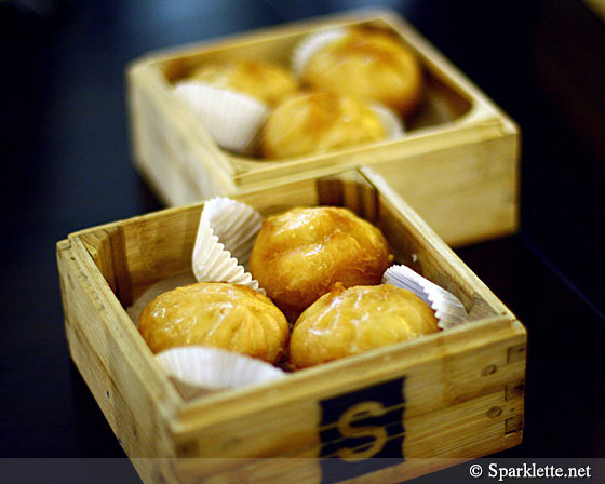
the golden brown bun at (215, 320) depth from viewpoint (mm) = 490
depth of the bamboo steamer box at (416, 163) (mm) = 614
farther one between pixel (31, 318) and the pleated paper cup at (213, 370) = pixel (31, 318)
